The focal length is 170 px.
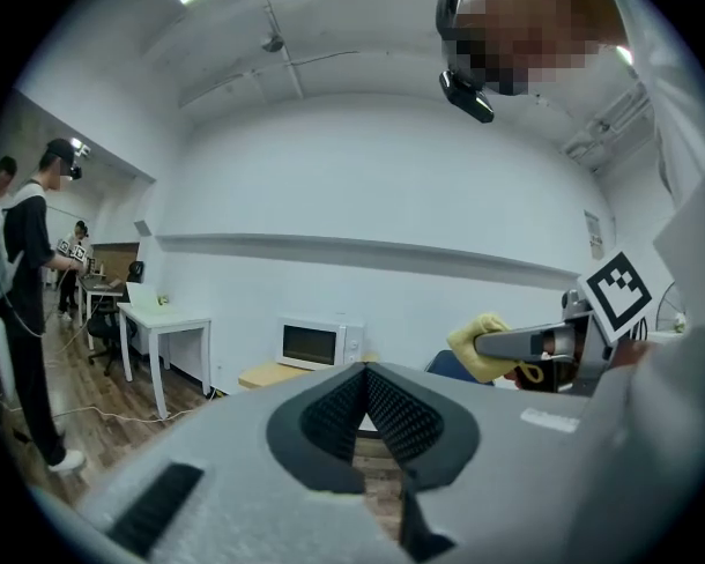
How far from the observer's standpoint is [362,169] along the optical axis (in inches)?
51.44

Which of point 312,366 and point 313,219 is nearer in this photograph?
point 312,366

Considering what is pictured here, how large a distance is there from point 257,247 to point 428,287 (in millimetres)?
1468

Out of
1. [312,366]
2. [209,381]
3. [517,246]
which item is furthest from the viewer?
[209,381]

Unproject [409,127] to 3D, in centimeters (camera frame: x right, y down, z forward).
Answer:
(54.7, -152.1, 132.2)

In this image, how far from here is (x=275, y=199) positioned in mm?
1352

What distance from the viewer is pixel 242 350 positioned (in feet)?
4.412

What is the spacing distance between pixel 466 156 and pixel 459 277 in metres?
1.175

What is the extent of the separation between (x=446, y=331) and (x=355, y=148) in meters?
1.727

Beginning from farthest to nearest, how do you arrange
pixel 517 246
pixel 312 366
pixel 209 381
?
1. pixel 209 381
2. pixel 517 246
3. pixel 312 366

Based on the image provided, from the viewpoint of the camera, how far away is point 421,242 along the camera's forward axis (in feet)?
3.909

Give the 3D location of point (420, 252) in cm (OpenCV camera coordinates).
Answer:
(52.3, -22.9, 128.3)

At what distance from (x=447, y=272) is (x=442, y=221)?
396 mm

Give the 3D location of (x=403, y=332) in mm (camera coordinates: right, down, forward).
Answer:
(376, 372, 1225)

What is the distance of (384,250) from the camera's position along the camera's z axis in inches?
51.74

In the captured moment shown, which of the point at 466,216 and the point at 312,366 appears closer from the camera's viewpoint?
the point at 312,366

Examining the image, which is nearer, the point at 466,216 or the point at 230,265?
the point at 466,216

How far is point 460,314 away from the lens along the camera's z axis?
1.192 m

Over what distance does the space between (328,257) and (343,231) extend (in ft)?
0.768

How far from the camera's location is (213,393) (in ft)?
4.406

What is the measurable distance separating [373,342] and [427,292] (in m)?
0.543

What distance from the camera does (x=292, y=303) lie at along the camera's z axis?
1339 millimetres

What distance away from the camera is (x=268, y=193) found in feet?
4.490
